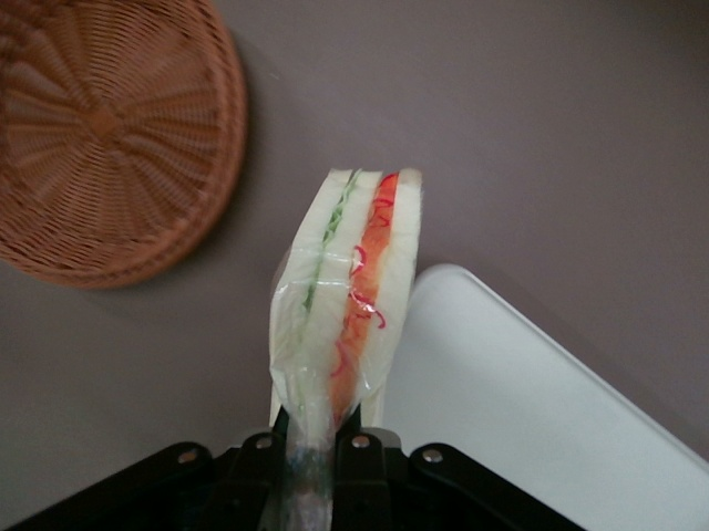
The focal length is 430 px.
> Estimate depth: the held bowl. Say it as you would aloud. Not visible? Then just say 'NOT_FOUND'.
NOT_FOUND
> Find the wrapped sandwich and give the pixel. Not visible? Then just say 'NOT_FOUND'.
(355, 299)
